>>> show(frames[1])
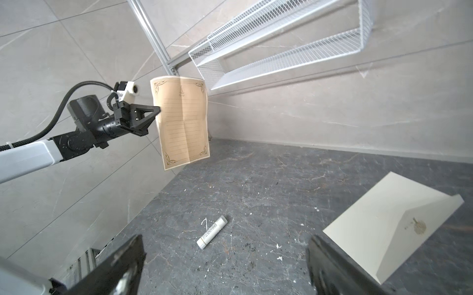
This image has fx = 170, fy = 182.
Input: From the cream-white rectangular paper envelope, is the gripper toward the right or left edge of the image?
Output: left
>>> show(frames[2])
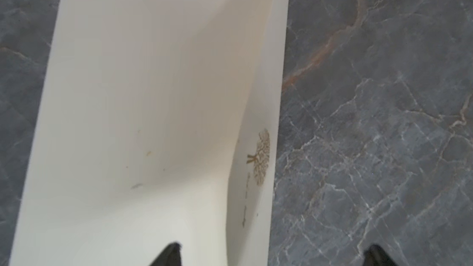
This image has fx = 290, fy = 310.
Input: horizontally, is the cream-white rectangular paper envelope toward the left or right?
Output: left
